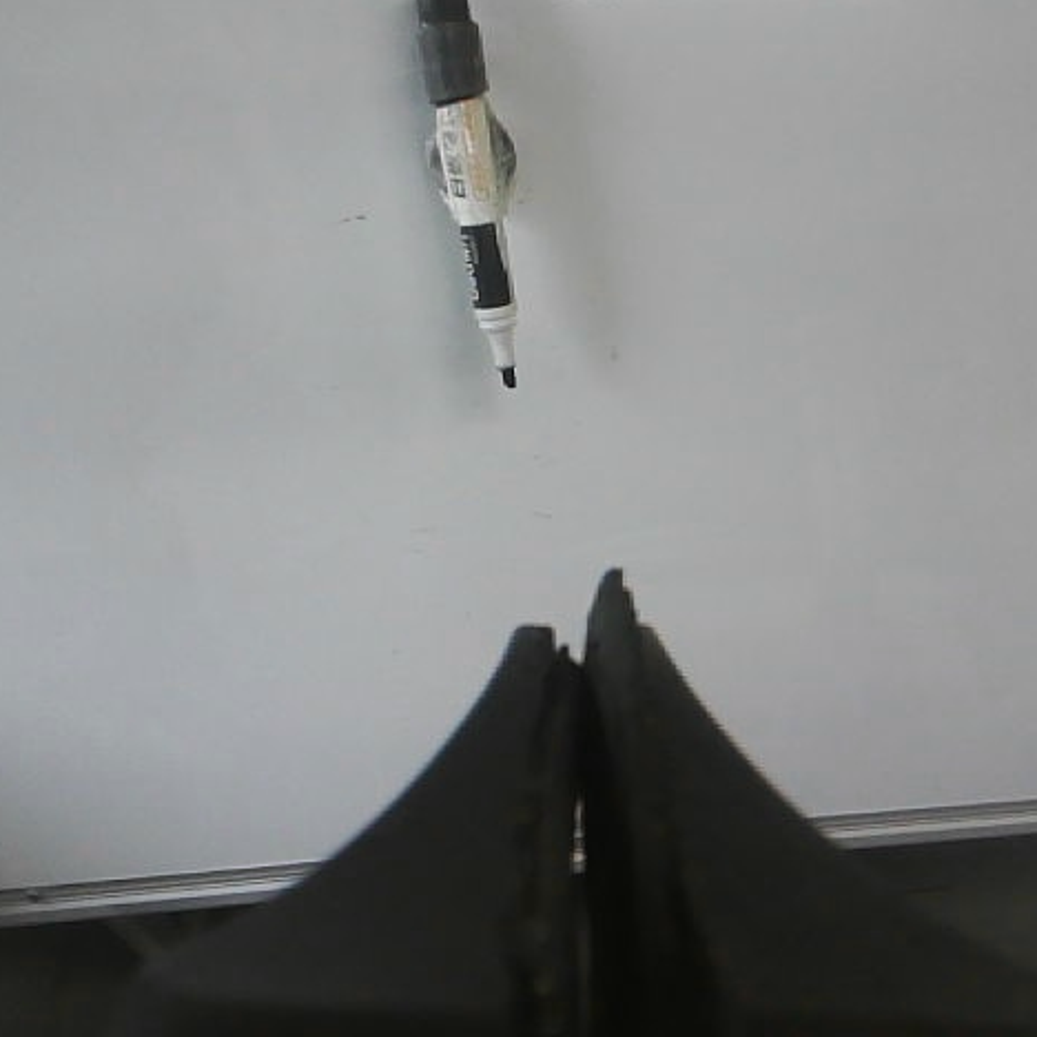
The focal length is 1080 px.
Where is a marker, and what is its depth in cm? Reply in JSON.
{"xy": [470, 173], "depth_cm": 35.7}
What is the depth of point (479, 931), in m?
0.062
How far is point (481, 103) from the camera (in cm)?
35.5
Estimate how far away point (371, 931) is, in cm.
6.3
